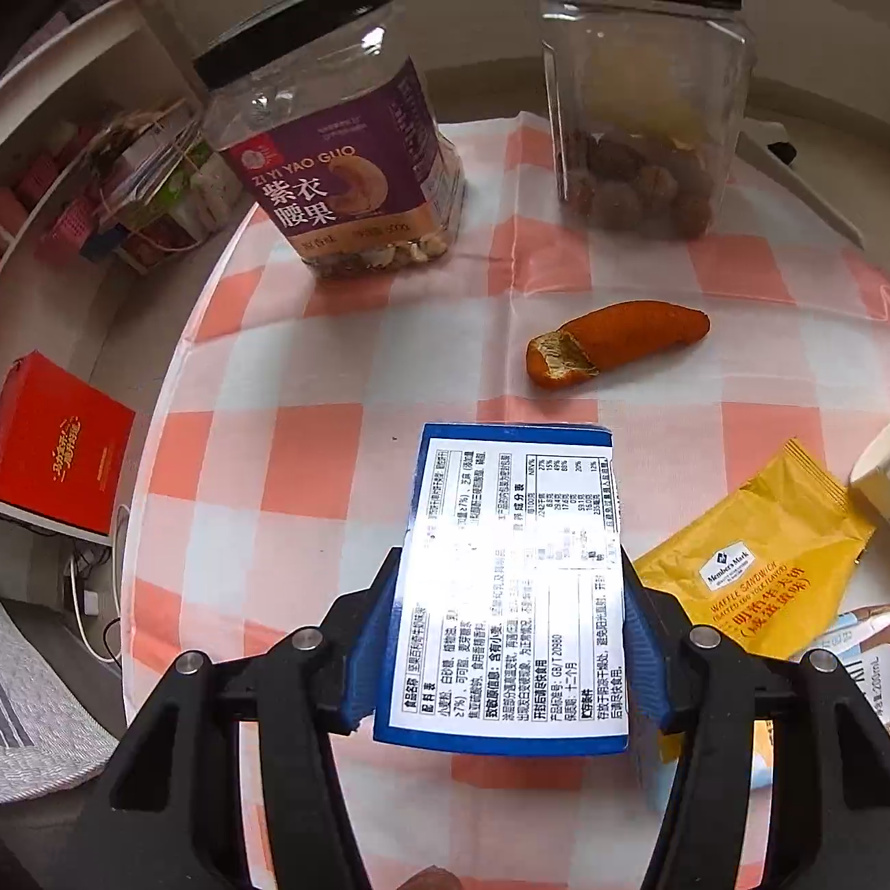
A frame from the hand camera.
Input: Is the yellow snack wrapper at (754,561) lost if only the right half of the frame is kept?
Output: No
Input: From the camera's view, a person staring at the white label at (515,519) hears 'look at the yellow snack wrapper at (754,561)'. Which way do they turn, left or right?
Output: Right
Input: If the image is read out row by row starting from the top, is the orange peel at (618,338) reached after the yellow snack wrapper at (754,561)?
Output: No
